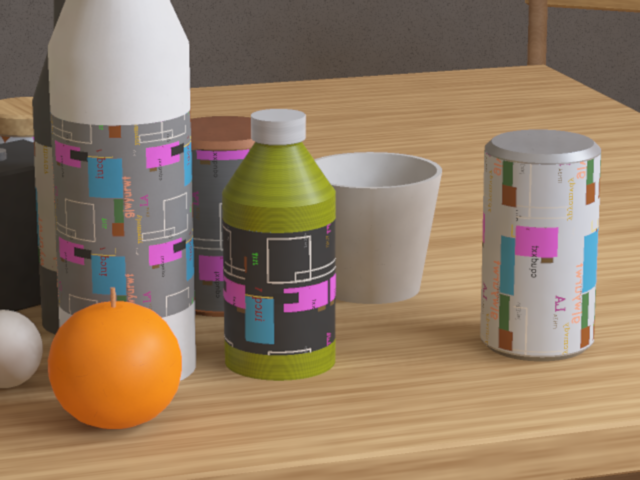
Please report the distance between the lens and the point at (307, 318). 1124 mm
For this image, determine the depth of the point at (16, 367). 1101 mm
What's the camera depth reading for the cup near (381, 223)? 1233 mm
What depth would a depth sensor at the camera report for the can near (539, 244)? 1134 mm
What's the depth of the bottle near (279, 256) in this frame? 1109 mm
From this vantage point, how far off is the point at (9, 92)? 4221 mm
